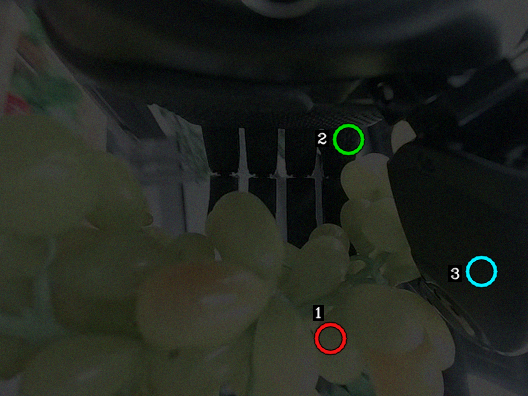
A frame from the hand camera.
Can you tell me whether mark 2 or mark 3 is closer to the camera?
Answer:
mark 3
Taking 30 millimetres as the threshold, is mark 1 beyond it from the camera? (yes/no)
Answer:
yes
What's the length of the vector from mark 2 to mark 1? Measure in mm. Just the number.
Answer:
78
